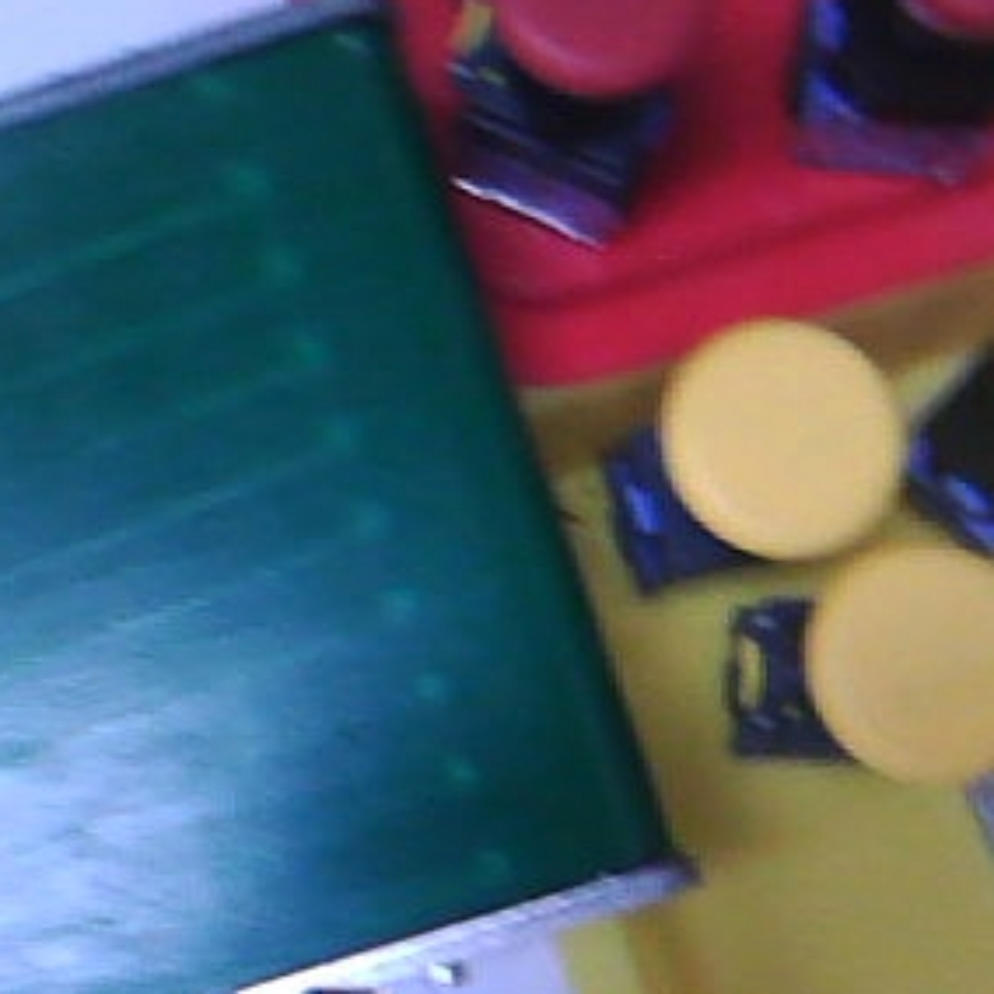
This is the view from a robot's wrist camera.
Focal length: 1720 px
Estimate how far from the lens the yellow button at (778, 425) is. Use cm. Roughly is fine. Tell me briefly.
About 28cm.
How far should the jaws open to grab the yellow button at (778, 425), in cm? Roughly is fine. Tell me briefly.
Close to 4cm.
